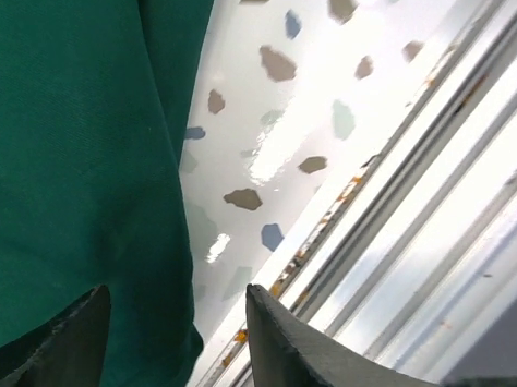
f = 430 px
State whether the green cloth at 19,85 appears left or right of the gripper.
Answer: Confirmed: left.
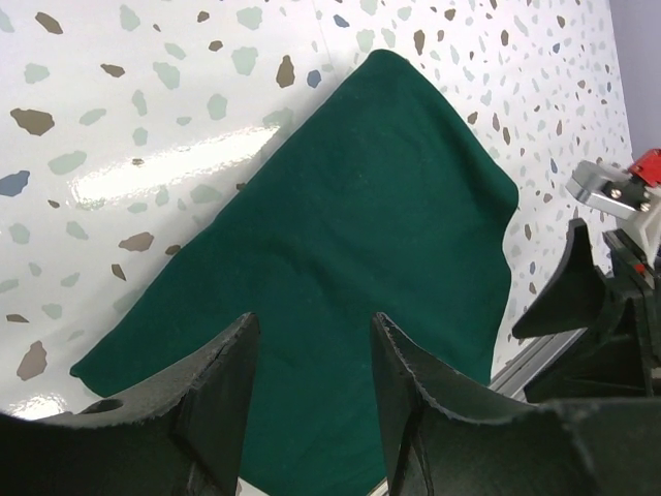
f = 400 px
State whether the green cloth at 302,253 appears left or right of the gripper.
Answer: Confirmed: left.
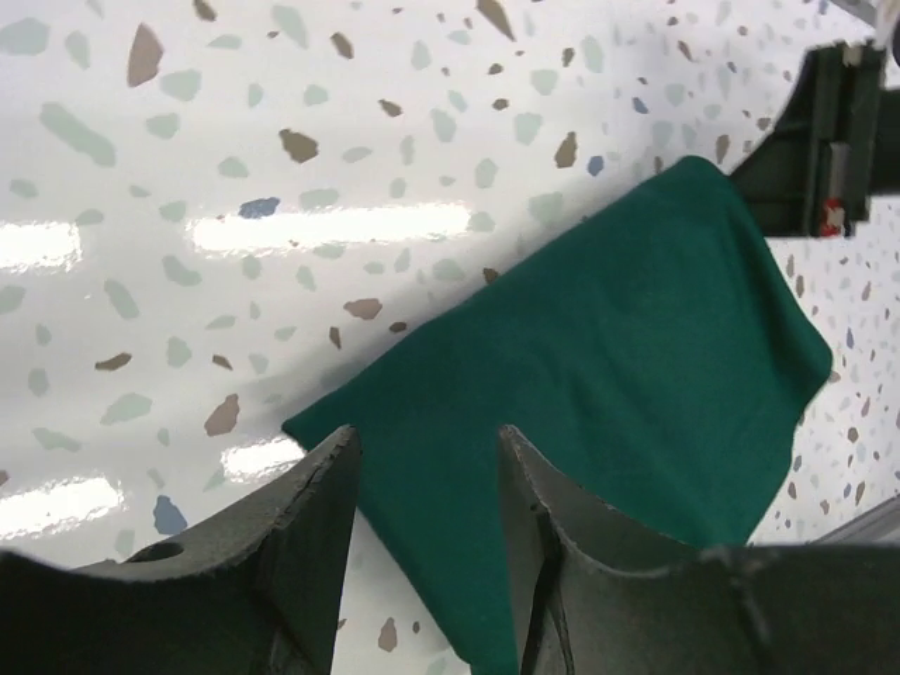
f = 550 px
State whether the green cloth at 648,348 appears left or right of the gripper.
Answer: Confirmed: right.
